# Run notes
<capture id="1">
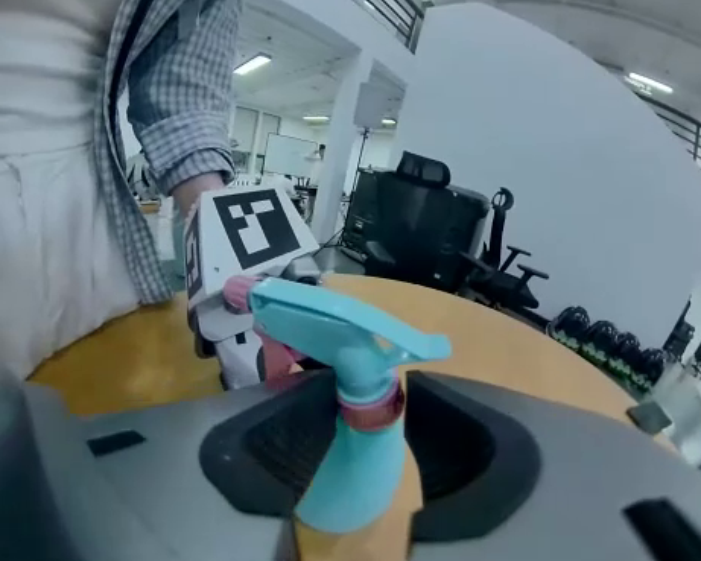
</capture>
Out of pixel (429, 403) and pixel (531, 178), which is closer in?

Pixel (429, 403)

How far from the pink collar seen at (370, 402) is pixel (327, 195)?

Approximately 9.7 ft

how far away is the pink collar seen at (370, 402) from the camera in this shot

Approximately 0.3 ft

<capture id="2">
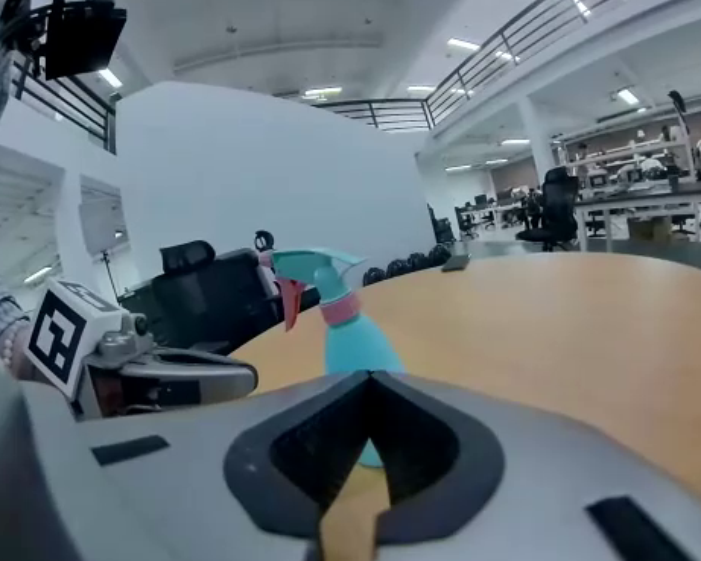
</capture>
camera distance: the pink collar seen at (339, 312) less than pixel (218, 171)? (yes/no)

Yes

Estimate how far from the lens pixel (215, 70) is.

Approximately 9.0 ft

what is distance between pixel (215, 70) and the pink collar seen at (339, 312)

Approximately 16.5 ft

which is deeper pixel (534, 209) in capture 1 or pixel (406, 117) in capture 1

Pixel (406, 117) in capture 1

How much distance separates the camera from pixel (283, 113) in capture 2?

Approximately 8.3 ft

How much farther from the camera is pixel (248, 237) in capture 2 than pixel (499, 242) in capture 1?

3.1 ft

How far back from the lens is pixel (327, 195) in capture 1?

Approximately 9.2 ft

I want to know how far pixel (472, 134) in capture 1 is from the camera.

Approximately 6.8 ft

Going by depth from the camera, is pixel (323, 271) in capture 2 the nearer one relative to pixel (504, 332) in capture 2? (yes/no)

Yes

